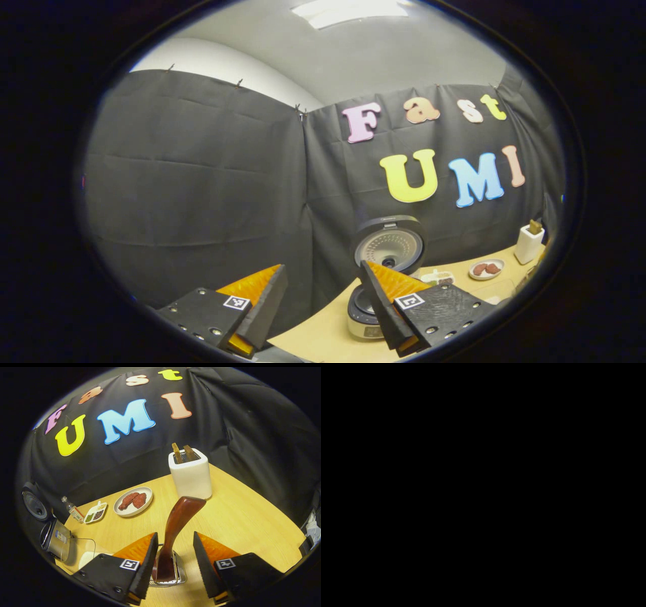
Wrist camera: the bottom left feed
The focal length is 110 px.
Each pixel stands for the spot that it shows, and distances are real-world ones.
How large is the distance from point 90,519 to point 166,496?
44.5 centimetres

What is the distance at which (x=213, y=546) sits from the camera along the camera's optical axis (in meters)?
0.094

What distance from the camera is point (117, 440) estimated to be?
0.648 meters

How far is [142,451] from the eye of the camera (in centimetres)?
71.2

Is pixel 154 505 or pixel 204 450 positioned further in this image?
pixel 204 450

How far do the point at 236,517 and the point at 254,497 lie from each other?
0.414 ft

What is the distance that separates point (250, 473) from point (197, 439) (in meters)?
0.480

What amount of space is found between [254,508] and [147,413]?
2.787ft

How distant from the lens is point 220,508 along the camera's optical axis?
0.295 metres

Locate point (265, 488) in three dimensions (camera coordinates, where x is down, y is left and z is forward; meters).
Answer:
(0.006, -0.675, 0.453)

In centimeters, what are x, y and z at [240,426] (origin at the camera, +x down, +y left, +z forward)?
(-50.8, -54.6, 48.8)

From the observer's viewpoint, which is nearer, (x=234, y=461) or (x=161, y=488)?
(x=161, y=488)

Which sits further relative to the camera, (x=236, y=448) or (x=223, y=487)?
(x=236, y=448)

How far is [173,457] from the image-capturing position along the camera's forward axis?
39.2 centimetres

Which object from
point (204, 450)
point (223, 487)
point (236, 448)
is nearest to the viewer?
point (223, 487)

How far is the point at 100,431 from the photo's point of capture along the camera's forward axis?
0.589 m

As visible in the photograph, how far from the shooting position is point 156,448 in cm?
71.6

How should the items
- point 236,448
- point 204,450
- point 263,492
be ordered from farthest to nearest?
point 204,450, point 236,448, point 263,492

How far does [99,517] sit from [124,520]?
6.68 inches

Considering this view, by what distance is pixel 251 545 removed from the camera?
149 millimetres

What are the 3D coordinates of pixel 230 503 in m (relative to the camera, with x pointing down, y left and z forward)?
(0.061, -0.226, 0.294)

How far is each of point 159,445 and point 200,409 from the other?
0.490 meters

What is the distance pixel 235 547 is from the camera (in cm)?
16.5
